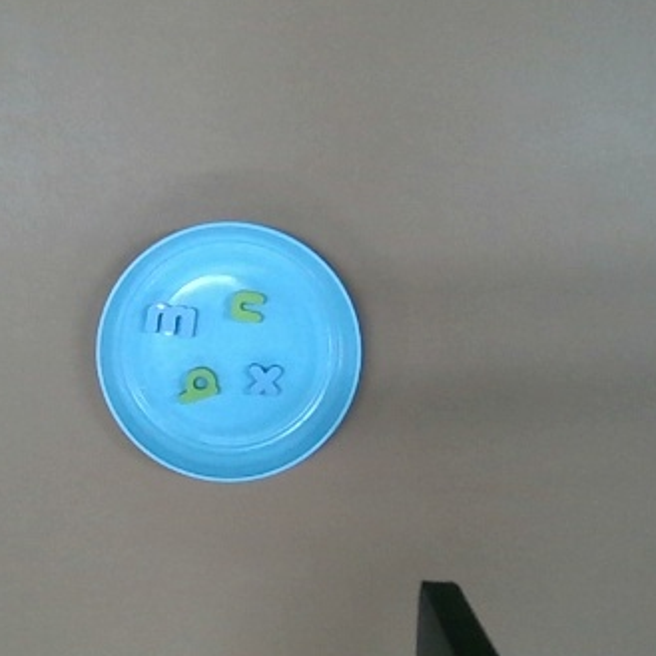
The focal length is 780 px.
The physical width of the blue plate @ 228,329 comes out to 19.8 cm.
